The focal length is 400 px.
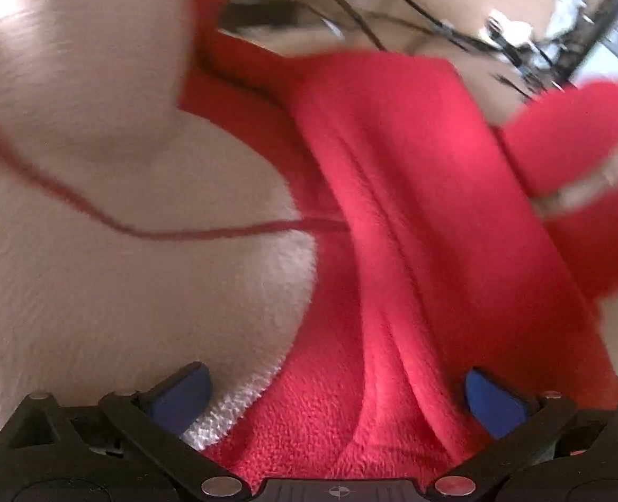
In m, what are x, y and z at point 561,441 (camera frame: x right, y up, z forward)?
(0.059, -0.044, 0.072)

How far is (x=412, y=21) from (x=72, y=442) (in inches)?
18.49

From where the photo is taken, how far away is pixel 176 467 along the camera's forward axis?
0.214 ft

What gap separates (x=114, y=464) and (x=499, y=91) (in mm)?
465

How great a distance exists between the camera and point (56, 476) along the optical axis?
0.176 ft

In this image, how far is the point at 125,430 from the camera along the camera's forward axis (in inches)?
2.98

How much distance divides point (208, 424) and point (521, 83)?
0.497 meters

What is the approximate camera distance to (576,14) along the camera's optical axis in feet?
1.248

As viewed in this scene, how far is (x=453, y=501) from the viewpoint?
0.054 meters

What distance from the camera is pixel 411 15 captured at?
1.264 ft

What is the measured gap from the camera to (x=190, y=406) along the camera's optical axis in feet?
0.387

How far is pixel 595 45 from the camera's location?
1.224ft

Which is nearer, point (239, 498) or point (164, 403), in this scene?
point (239, 498)

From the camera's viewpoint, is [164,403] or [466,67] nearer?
[164,403]

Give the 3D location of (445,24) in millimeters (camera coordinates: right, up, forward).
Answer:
(155, 275, 404)

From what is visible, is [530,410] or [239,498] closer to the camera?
[239,498]

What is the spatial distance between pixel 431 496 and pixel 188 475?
4.4 centimetres
